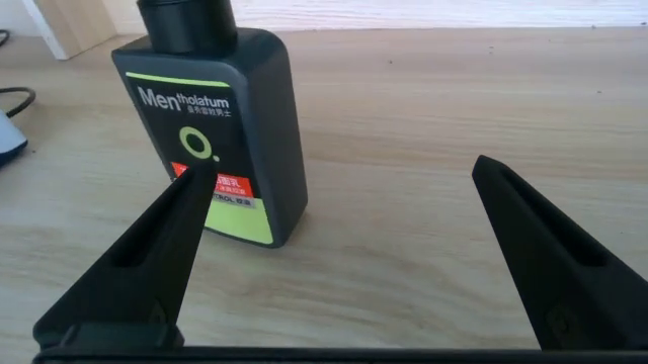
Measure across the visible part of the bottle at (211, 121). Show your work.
Physical span ≈ 7.3 cm
Opposite edges: (156, 148), (292, 83)
Span in the image = √((292 - 156)² + (148 - 83)²) = 151 px
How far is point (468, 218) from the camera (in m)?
0.186
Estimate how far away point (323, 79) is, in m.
0.342
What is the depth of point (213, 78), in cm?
12.2
